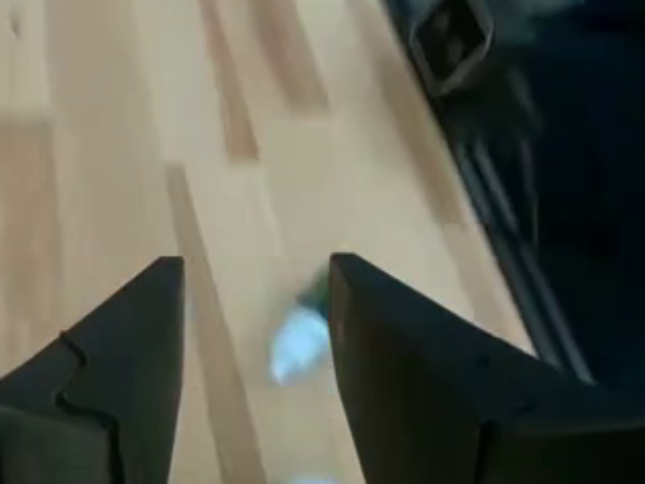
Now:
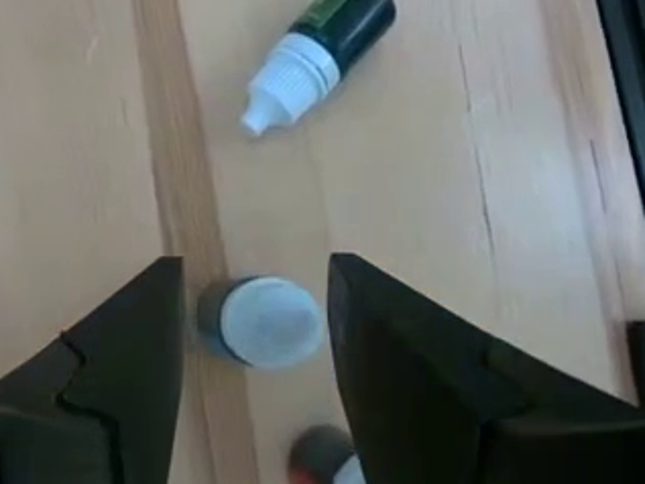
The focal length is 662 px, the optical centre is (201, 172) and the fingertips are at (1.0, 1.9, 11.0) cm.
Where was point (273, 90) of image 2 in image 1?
[289, 349]
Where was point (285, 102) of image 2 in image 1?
[299, 358]
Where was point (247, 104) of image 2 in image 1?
[271, 363]
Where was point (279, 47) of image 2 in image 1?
[290, 321]
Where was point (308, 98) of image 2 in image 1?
[314, 355]
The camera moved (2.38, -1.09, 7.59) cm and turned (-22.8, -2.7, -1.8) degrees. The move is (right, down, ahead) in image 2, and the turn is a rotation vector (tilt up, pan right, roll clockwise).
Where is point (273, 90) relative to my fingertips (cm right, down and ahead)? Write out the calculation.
In image 1: (289, 349)
Lens distortion: small
Corrected for the turn = (289, 349) rotated by (22.8, 2.7, 1.8) degrees = (317, 84)
Parallax in x = 317 - 273 = 44 px
Pixels from centre = 317 - 201 = 116 px
Depth = (focal length × move right - pixels from centre × move ahead) / parallax = (662 × 2.38 - 116 × 7.59) / 44 = (1575.56 - 880.44) / 44 = 695.12 / 44 = 15.8 cm
Right of the camera = (x - centre x) × depth / focal length = (273 - 201) × 15.8 / 662 = 1.7 cm
Down from the camera = (y - centre y) × depth / focal length = (90 - 172) × 15.8 / 662 = -2.0 cm
Offset = (right, down, depth) - fingertips = (1.7, -2.0, 15.8) - (1.0, 1.9, 11.0) = (0.7, -3.9, 4.8) cm
Is that point where the fingertips would close? no
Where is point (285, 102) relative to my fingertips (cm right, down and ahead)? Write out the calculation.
In image 1: (299, 358)
Lens distortion: small
Corrected for the turn = (299, 358) rotated by (22.8, 2.7, 1.8) degrees = (326, 93)
Parallax in x = 326 - 285 = 41 px
Pixels from centre = 326 - 201 = 125 px
Depth = (focal length × move right - pixels from centre × move ahead) / parallax = (662 × 2.38 - 125 × 7.59) / 41 = (1575.56 - 948.75) / 41 = 626.81 / 41 = 15.3 cm
Right of the camera = (x - centre x) × depth / focal length = (285 - 201) × 15.3 / 662 = 1.9 cm
Down from the camera = (y - centre y) × depth / focal length = (102 - 172) × 15.3 / 662 = -1.6 cm
Offset = (right, down, depth) - fingertips = (1.9, -1.6, 15.3) - (1.0, 1.9, 11.0) = (0.9, -3.5, 4.3) cm
Is that point where the fingertips would close? no
